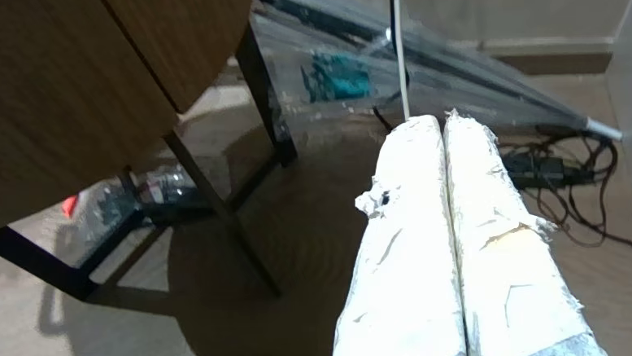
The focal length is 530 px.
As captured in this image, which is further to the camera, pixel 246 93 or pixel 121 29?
pixel 246 93

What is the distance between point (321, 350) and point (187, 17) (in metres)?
0.51

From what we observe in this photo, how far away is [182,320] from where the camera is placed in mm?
775

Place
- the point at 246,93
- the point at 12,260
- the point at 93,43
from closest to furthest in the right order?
the point at 93,43 < the point at 12,260 < the point at 246,93

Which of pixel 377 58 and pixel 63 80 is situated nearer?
pixel 63 80

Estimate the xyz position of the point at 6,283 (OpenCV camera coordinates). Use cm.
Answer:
(-45.6, 15.6, 85.3)

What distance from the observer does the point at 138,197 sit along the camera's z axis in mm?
832

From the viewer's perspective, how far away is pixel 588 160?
2.529 feet

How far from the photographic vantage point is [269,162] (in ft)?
2.74

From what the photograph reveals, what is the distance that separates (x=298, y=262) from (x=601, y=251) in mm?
441

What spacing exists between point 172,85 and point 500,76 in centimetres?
56.4

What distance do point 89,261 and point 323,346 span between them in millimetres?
349

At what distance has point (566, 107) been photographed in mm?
783

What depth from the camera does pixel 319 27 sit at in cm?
75.7

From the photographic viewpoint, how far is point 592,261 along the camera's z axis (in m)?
0.70

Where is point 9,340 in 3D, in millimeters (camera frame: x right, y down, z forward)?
(-427, 228, 808)

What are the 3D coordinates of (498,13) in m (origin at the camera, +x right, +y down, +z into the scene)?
(0.280, -0.255, 0.774)

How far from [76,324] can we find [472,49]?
0.73m

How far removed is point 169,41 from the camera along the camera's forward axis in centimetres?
34.2

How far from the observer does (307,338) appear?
72.9cm

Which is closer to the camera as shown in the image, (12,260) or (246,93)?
(12,260)

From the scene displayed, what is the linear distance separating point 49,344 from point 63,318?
3.7 centimetres

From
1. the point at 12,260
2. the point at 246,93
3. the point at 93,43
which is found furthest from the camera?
the point at 246,93
